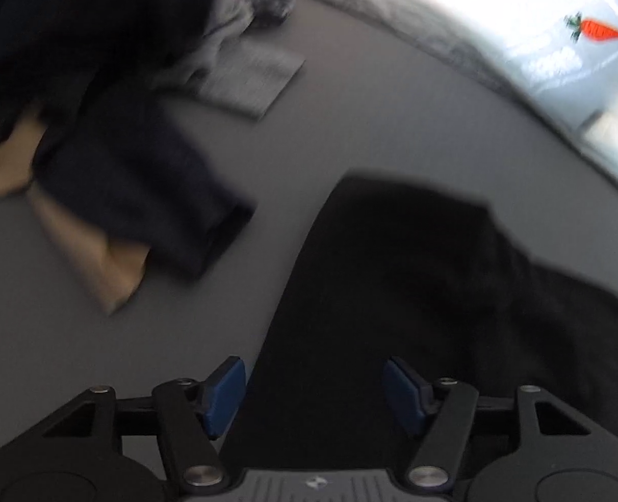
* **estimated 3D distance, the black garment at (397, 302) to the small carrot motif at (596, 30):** 390 millimeters
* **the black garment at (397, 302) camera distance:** 222 millimeters
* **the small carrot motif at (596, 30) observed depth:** 277 millimeters
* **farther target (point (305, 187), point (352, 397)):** point (305, 187)
